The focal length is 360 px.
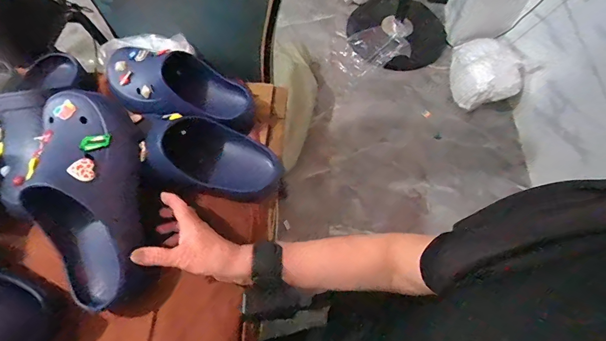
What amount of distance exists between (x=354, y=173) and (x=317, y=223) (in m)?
0.190

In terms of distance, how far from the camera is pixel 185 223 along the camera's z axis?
440 millimetres

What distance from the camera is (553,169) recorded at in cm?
99.7

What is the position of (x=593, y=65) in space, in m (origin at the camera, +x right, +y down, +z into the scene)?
(0.607, -0.219, 0.744)

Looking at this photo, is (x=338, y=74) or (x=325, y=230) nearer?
(x=325, y=230)

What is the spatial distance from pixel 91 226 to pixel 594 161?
1.125m

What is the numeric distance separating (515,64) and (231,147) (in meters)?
0.945

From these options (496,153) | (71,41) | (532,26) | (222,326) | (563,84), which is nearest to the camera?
(222,326)

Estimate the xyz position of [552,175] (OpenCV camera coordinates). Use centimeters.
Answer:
(70.5, 1.4, 100.6)

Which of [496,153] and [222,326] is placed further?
[496,153]

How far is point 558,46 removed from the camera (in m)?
0.927

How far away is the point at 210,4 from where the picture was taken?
545 millimetres

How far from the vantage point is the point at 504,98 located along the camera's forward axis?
3.637 ft

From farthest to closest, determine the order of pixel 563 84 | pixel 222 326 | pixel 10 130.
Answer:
pixel 563 84 > pixel 10 130 > pixel 222 326

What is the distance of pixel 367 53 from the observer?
119.8 centimetres

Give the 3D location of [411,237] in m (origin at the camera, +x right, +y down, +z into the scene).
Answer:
(0.126, 0.078, 0.413)

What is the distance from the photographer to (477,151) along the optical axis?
113.7 cm

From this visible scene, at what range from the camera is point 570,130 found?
901mm

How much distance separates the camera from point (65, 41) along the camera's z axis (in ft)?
4.382

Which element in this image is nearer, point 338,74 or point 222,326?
point 222,326

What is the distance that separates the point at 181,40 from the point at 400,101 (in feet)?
2.574

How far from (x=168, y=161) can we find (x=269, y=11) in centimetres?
27.9

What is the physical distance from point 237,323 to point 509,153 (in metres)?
0.994
